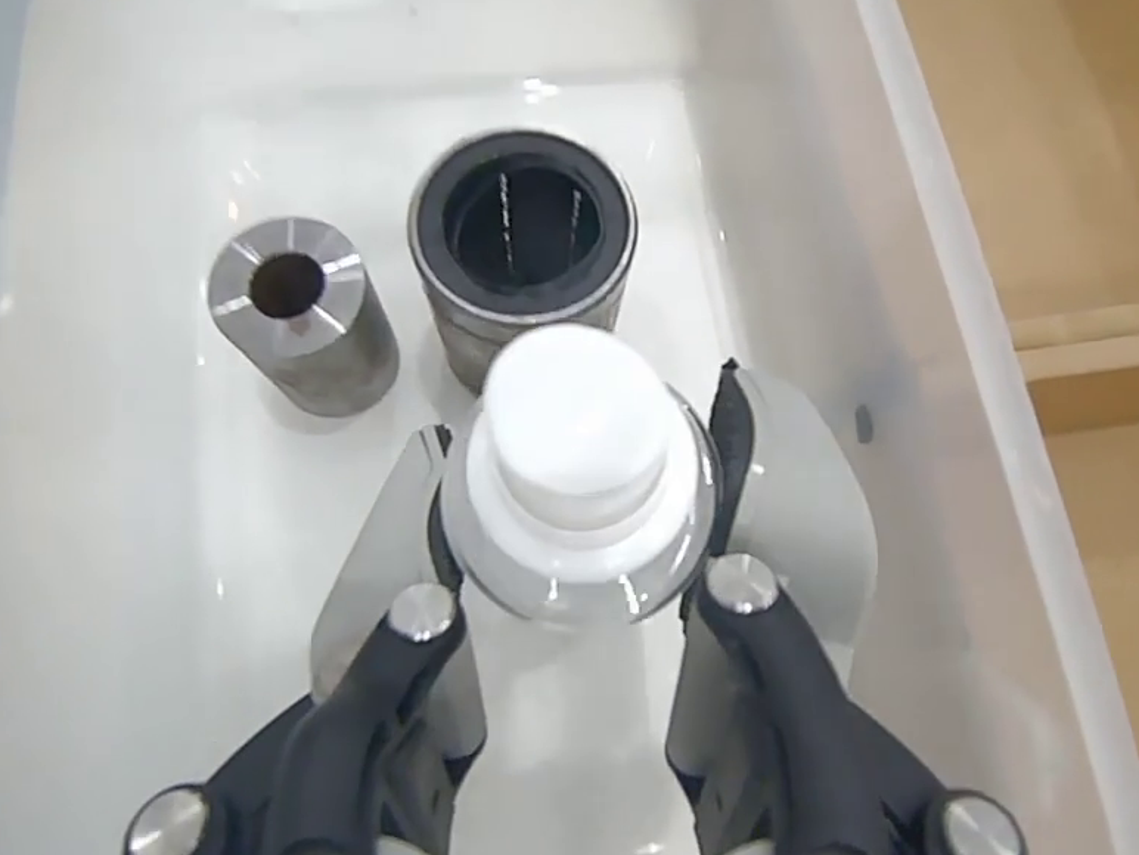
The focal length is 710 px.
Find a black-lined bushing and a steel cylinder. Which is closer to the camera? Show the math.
Black-lined bushing: pixel (523, 250), depth ≈ 19.3 cm
Steel cylinder: pixel (303, 313), depth ≈ 16.9 cm
Compare the depths: 16.9 < 19.3
Answer: steel cylinder
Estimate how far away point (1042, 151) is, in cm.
25.8
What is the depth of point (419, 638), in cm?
8.4
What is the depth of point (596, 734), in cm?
19.9
